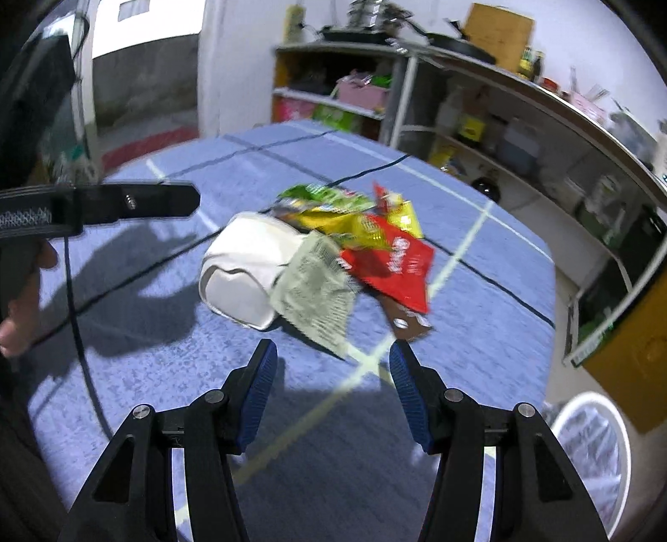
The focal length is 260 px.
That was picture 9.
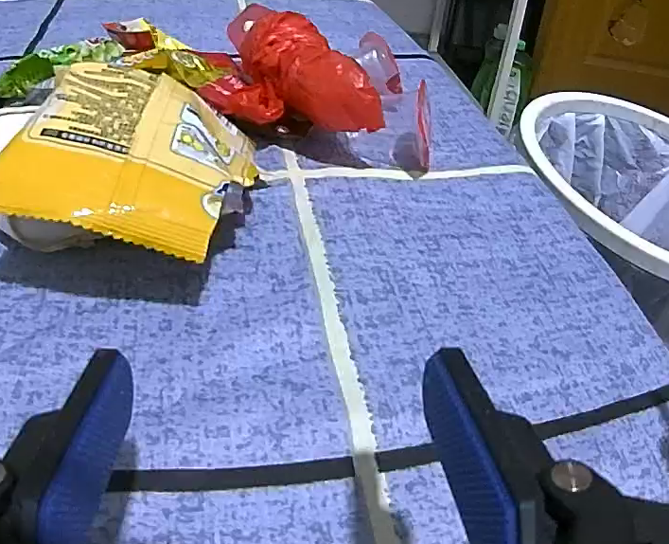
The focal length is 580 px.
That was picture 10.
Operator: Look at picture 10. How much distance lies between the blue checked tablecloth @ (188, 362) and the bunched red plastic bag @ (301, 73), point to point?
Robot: 0.151m
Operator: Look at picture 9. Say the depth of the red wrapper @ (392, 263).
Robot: 0.199m
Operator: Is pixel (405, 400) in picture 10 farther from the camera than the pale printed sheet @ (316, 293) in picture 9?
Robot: Yep
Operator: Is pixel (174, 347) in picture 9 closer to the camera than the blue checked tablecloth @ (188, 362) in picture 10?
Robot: Yep
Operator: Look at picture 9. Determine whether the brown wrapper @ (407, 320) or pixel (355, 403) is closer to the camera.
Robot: Pixel (355, 403)
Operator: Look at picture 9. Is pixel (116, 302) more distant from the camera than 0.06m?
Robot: Yep
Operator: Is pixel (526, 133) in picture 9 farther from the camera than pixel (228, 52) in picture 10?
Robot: Yep
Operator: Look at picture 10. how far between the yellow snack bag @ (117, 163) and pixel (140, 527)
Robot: 0.114m
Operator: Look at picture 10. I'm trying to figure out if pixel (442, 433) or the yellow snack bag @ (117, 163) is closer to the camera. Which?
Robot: Pixel (442, 433)
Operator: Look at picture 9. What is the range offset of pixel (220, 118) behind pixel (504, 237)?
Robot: 0.720m
